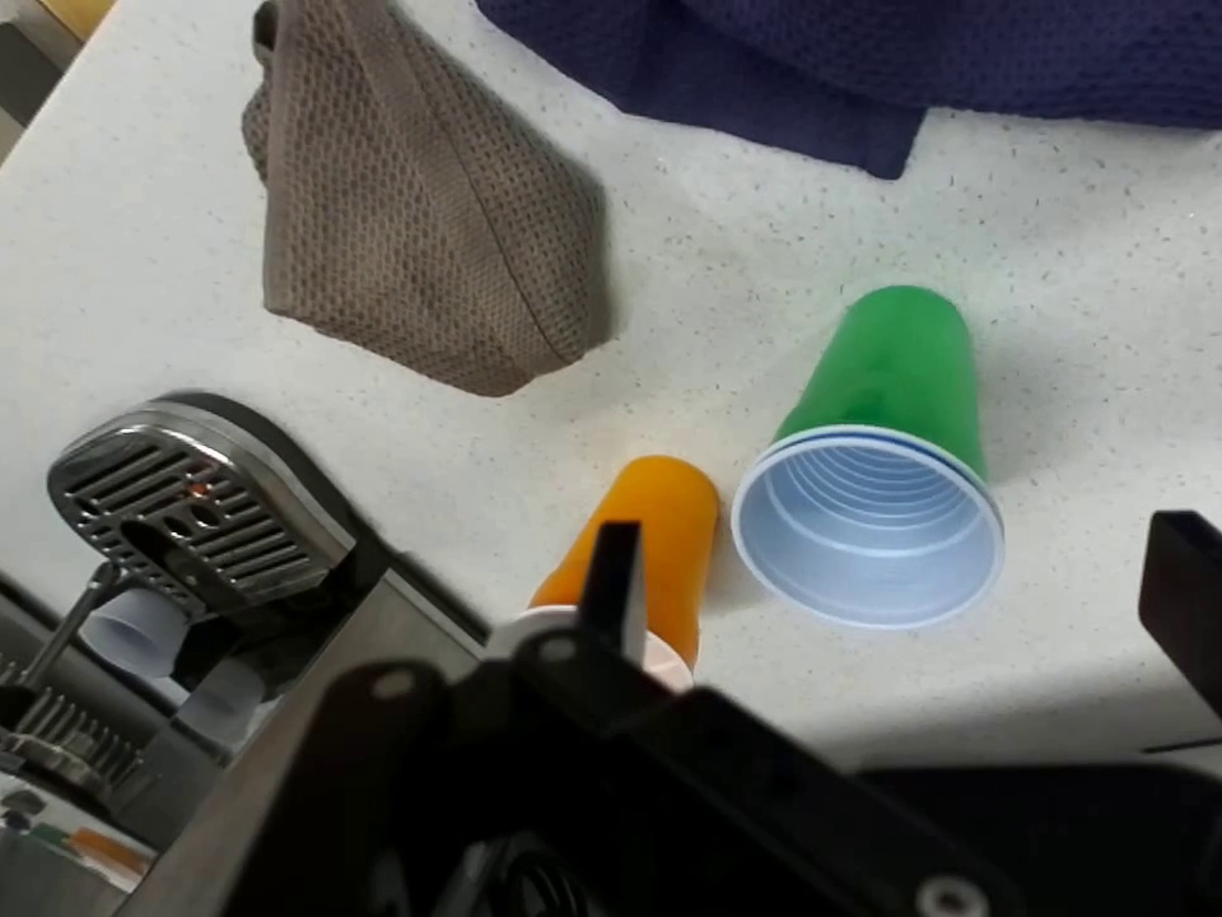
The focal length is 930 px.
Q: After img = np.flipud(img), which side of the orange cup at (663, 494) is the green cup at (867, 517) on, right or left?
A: Right
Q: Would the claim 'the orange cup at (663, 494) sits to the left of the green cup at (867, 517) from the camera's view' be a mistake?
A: No
